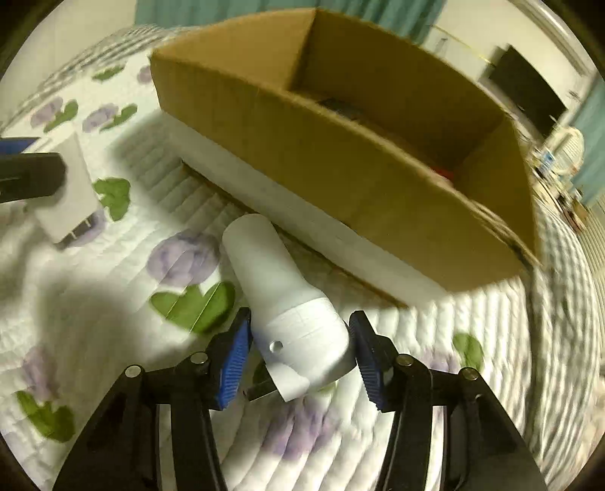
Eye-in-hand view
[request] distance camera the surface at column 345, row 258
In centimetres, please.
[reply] 12.7 centimetres
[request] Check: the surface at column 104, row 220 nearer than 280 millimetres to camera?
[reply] yes
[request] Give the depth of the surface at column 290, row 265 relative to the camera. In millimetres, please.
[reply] 117 millimetres
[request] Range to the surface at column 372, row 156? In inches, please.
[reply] 2.6 inches
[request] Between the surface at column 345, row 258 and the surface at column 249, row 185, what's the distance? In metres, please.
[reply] 0.065 metres
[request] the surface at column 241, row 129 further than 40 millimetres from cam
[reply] yes
